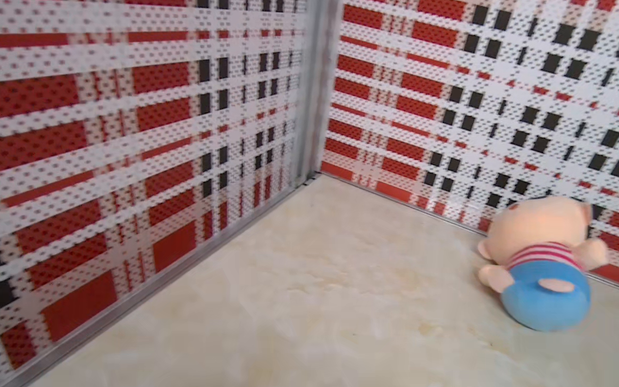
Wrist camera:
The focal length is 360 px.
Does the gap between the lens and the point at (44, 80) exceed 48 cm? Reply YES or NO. NO.
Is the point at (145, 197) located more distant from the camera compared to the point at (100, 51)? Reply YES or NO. YES.
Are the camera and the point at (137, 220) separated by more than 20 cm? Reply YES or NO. YES.
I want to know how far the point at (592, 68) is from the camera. 45.4 cm.
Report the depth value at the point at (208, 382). 28.7 cm.
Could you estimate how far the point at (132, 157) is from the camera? 37.3 cm.
